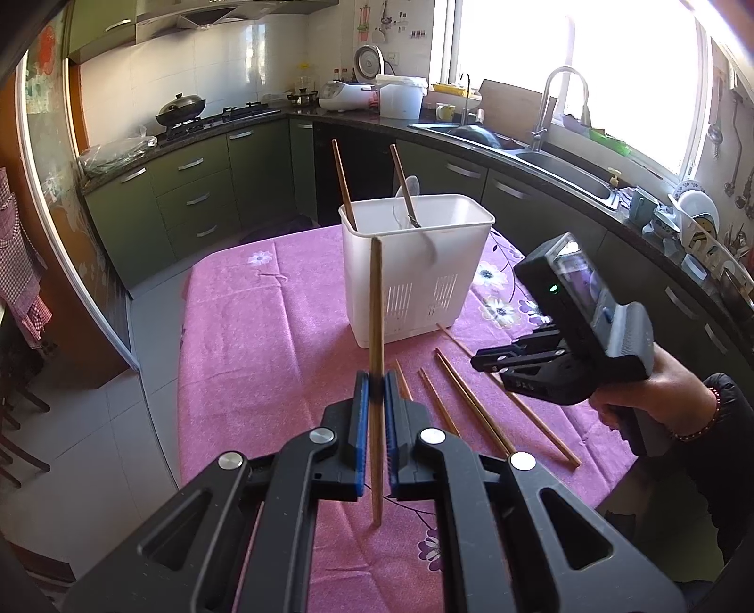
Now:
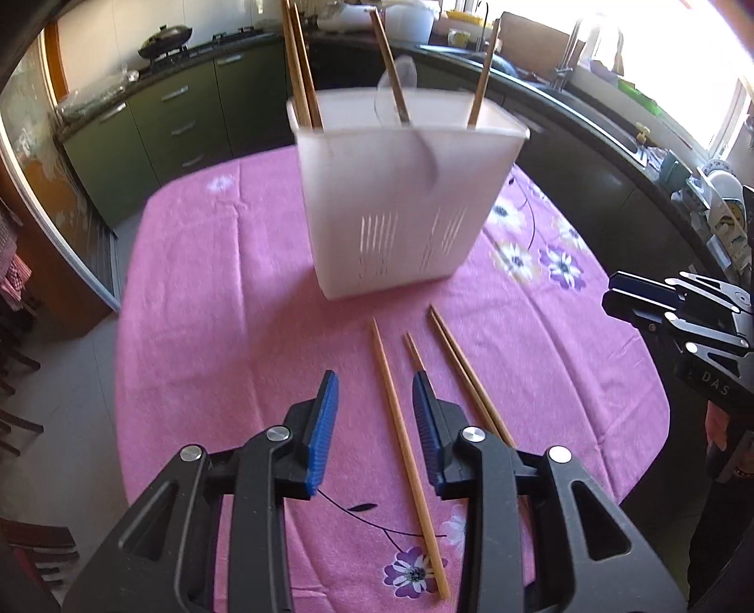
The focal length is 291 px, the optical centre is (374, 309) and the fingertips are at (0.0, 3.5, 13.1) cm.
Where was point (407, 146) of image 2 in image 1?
[415, 241]
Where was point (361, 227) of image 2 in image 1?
[387, 296]
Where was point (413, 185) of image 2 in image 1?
[420, 265]
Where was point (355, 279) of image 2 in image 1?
[382, 332]
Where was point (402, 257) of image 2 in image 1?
[414, 315]
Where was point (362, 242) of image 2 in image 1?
[388, 305]
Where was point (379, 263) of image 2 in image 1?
[399, 320]
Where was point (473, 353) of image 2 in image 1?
[471, 380]
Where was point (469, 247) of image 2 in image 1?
[461, 305]
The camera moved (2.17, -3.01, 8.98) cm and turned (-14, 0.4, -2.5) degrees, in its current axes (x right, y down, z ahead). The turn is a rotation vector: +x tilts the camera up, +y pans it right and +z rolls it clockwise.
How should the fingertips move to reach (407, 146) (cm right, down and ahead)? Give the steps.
Same point in image 1: (415, 241)
Lens distortion: too large to triangulate
Depth ≈ 13.2 cm
Right of the camera ≈ 1.7 cm
Down from the camera ≈ -8.3 cm
Offset = (right, down, depth) − fingertips = (1.7, -8.3, 13.2) − (0.0, 3.5, 13.1) = (1.7, -11.8, 0.1) cm
If I closed now, would that point be between the fingertips? no
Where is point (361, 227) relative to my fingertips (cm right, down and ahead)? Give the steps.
Same point in image 1: (387, 296)
Lens distortion: small
Corrected for the turn = (387, 296) rotated by (14, -0.4, 2.5) degrees = (388, 223)
Disparity in x = 388 − 361 = 27 px
Pixels from centre = 388 − 374 = 14 px
Depth = (focal length × move right − pixels from centre × move ahead) ÷ disparity = (291 × 2.17 − 14 × 8.98) ÷ 27 = (631.47 − 125.72) ÷ 27 = 505.75 ÷ 27 = 18.7 cm
Right of the camera = (x − centre x) × depth ÷ focal length = (361 − 374) × 18.7 ÷ 291 = -0.8 cm
Down from the camera = (y − centre y) × depth ÷ focal length = (227 − 309) × 18.7 ÷ 291 = -5.3 cm
Offset = (right, down, depth) − fingertips = (-0.8, -5.3, 18.7) − (0.0, 3.5, 13.1) = (-0.8, -8.8, 5.6) cm
If I closed now, would that point be between the fingertips? no
